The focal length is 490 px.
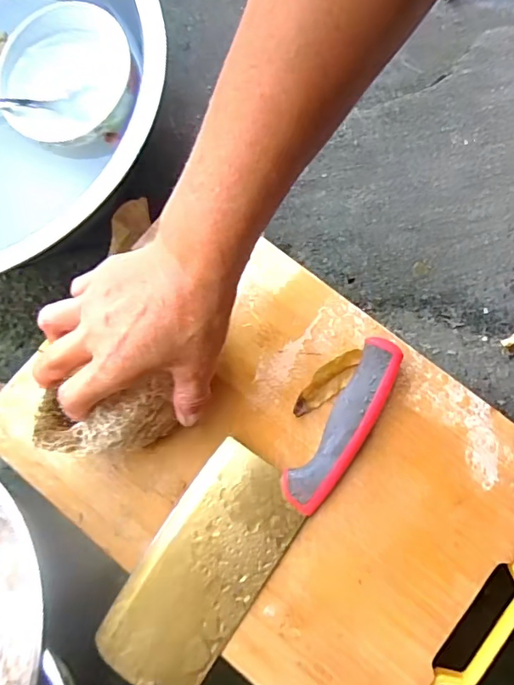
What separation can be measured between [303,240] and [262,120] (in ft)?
0.844

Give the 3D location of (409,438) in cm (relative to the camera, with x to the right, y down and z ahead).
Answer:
(11.7, 7.2, 36.4)

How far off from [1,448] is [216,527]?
6.97 inches

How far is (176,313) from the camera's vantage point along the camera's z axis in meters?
0.264

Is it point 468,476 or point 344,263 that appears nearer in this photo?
point 468,476

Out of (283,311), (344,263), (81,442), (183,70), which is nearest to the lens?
(81,442)

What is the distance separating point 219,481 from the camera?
1.220 feet

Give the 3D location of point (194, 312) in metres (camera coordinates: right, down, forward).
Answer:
(-0.031, -0.016, 0.262)

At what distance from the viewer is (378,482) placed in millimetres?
362

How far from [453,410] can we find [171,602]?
0.249 m

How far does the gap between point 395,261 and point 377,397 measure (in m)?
0.147

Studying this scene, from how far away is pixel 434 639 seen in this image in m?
0.343

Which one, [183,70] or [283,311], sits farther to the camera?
[183,70]

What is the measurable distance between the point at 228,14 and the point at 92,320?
39.1cm

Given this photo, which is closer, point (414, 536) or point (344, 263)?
point (414, 536)

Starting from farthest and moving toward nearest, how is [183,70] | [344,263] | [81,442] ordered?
1. [183,70]
2. [344,263]
3. [81,442]

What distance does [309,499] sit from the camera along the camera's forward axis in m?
0.355

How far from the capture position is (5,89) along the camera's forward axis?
0.479 metres

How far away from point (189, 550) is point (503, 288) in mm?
341

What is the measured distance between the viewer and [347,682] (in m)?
0.345

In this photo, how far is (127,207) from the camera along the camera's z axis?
45.2 cm

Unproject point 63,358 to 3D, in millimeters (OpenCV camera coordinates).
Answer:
(-111, 9, 302)

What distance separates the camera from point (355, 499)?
0.363 meters
